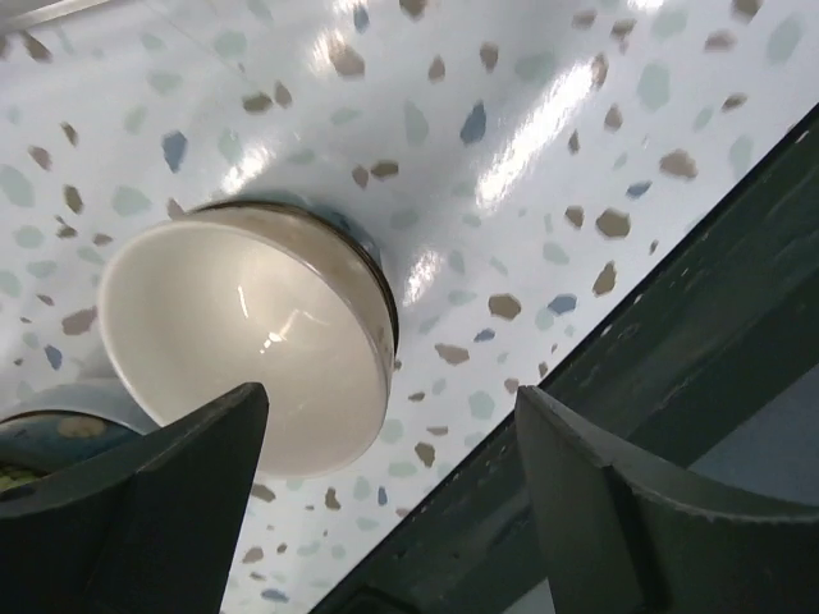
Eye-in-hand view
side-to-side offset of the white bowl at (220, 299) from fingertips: left by 9.1 centimeters
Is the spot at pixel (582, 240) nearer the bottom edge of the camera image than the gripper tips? no
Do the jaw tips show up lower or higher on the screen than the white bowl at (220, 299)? lower
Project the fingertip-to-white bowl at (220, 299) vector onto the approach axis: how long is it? 9.3 centimeters
